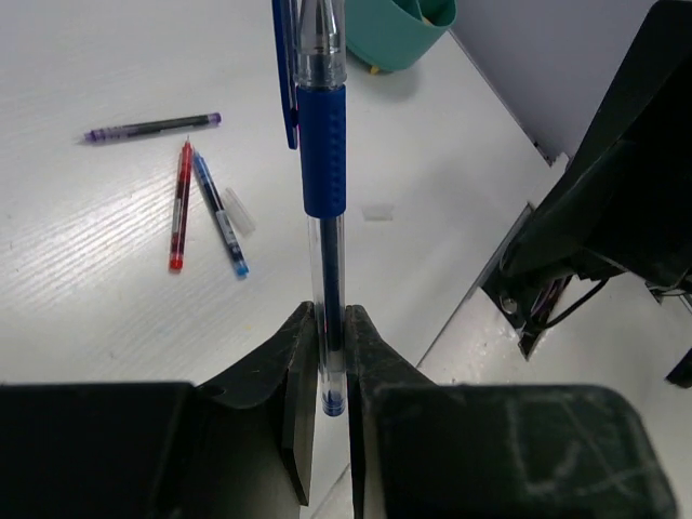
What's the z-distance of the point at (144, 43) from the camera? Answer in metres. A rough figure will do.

0.38

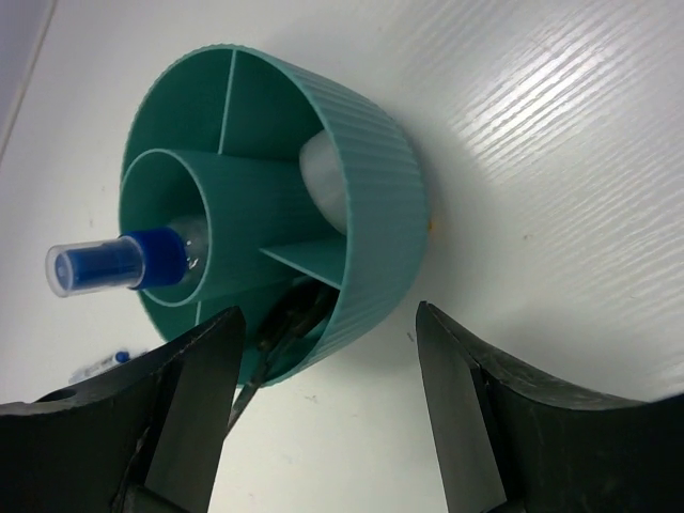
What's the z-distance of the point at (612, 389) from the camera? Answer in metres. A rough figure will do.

0.19

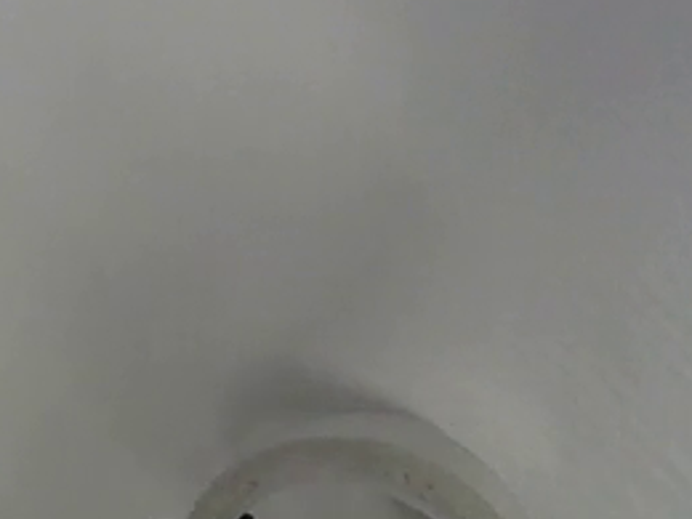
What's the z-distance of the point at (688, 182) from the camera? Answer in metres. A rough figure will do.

0.15

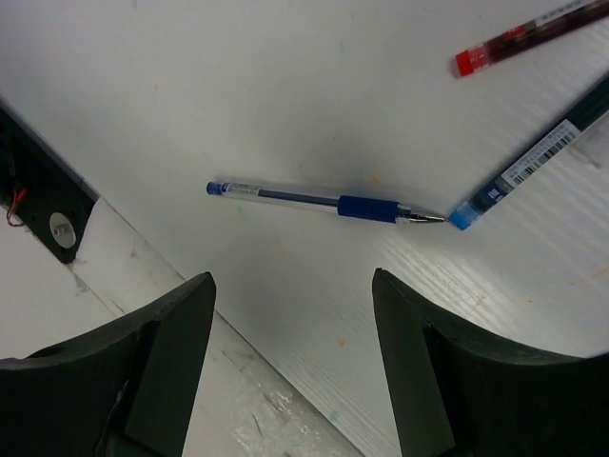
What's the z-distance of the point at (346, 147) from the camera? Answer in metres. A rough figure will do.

0.18

